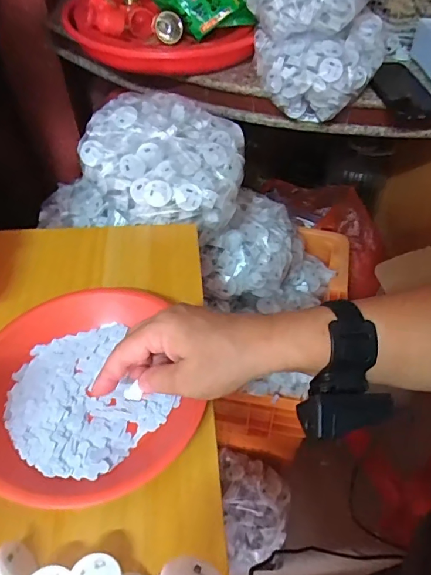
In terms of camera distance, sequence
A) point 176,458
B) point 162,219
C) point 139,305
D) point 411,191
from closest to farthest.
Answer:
point 176,458 → point 139,305 → point 162,219 → point 411,191

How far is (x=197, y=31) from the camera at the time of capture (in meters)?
0.701

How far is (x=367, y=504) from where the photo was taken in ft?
2.457

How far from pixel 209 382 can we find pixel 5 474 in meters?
0.165

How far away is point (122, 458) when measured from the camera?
367 millimetres

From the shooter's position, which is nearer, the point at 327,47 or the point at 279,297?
the point at 327,47

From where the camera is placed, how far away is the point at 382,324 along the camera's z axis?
33.2cm

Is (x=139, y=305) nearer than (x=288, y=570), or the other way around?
(x=139, y=305)

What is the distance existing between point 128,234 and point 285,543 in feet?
1.985

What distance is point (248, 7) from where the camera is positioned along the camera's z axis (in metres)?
0.641

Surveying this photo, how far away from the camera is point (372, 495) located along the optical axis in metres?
0.747

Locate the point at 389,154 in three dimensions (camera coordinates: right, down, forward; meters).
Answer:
(0.409, -0.314, 1.009)

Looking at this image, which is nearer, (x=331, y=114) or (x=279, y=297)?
(x=331, y=114)

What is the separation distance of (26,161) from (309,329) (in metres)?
0.845

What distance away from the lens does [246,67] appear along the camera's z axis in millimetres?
702

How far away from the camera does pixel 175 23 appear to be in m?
0.695

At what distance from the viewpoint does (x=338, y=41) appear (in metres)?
0.608

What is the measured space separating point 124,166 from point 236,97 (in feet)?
0.868

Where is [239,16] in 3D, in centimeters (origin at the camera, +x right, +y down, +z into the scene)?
(3.8, -43.0, 68.5)

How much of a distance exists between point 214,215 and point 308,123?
0.845 feet

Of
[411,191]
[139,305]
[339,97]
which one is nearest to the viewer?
[139,305]

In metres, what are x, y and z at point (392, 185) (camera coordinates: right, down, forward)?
(0.469, -0.270, 1.139)

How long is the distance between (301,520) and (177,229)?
1.902 feet
